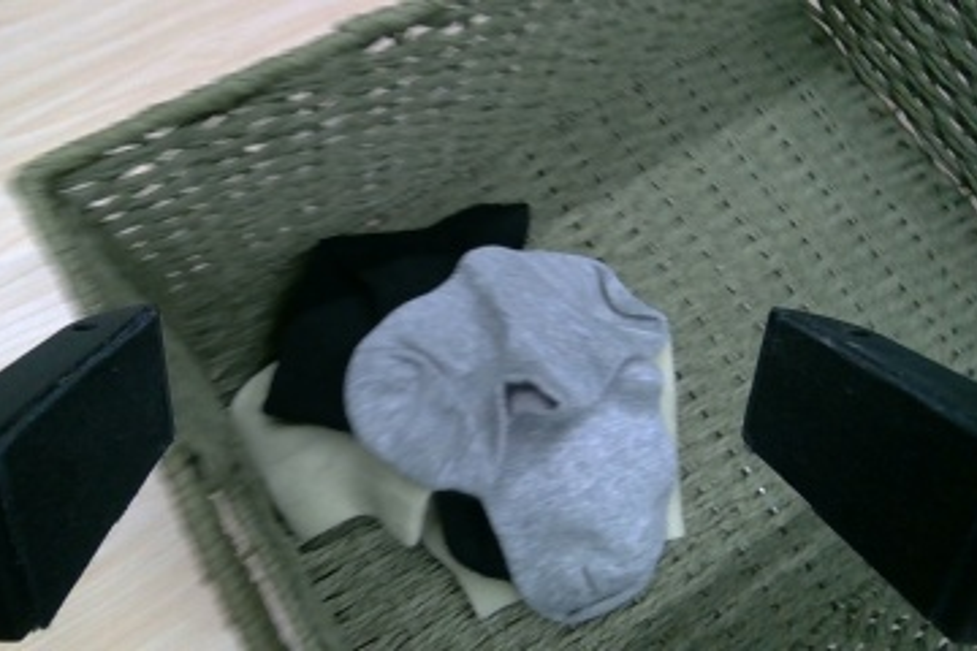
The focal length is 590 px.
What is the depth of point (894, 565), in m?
0.072
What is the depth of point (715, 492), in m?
0.252
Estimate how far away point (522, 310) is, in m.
0.217
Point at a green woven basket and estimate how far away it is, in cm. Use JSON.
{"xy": [698, 147], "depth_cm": 30.0}
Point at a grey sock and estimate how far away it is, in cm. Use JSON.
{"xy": [503, 375], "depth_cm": 21.0}
